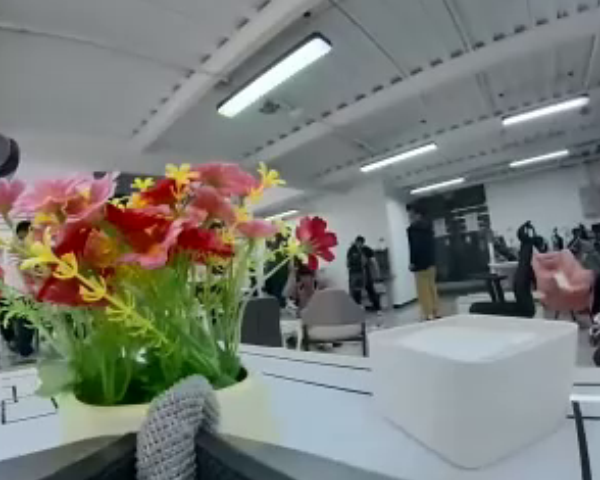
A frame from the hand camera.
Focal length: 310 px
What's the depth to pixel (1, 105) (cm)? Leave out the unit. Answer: 194.3
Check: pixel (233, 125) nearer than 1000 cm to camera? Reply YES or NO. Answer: YES
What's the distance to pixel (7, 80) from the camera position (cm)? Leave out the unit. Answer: 174.4
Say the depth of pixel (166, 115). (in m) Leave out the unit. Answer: 3.078
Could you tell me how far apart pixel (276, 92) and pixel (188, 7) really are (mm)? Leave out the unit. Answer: 1595
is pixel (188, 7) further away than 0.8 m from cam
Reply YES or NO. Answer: YES
